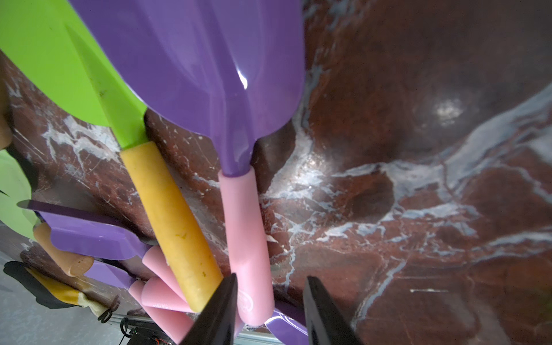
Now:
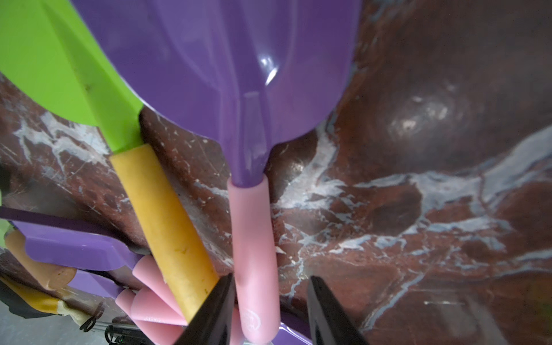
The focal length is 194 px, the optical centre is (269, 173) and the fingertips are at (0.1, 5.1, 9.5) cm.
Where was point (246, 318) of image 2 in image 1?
[240, 300]
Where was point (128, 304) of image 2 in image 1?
[139, 291]
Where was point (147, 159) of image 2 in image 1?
[151, 154]
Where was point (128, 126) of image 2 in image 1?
[135, 126]
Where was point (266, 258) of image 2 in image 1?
[256, 243]
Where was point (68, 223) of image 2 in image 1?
[87, 215]
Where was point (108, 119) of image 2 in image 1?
[118, 120]
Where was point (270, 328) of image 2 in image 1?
[264, 310]
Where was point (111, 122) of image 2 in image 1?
[121, 122]
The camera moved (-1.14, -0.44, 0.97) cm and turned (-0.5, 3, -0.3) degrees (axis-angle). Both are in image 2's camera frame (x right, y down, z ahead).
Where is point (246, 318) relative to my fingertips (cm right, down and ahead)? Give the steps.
In image 1: (240, 300)
Lens distortion: small
Corrected for the turn = (240, 300) rotated by (0.5, -3, 0.3) degrees = (229, 299)
Shift in y = 299 - 318 = -19 px
Pixels from centre = 299 - 173 = 126 px
Depth = (focal length * move down - pixels from centre * move ahead) / shift = (194 * (-0.44) - 126 * 0.97) / (-19) = (-85.36 - 122.22) / (-19) = -207.58 / (-19) = 10.9 cm
Right of the camera ≈ -1.3 cm
Down from the camera ≈ 7.6 cm
Offset = (right, down, depth) - fingertips = (-1.3, 7.6, 10.9) - (0.1, 5.1, 9.5) = (-1.4, 2.5, 1.4) cm
Between the fingers? no
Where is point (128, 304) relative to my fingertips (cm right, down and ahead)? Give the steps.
In image 1: (139, 291)
Lens distortion: small, but non-square pixels can throw off triangulation
Estimated depth ≈ 22.7 cm
Right of the camera ≈ -16.6 cm
Down from the camera ≈ 14.2 cm
Offset = (right, down, depth) - fingertips = (-16.6, 14.2, 22.7) - (0.1, 5.1, 9.5) = (-16.7, 9.1, 13.2) cm
Between the fingers? no
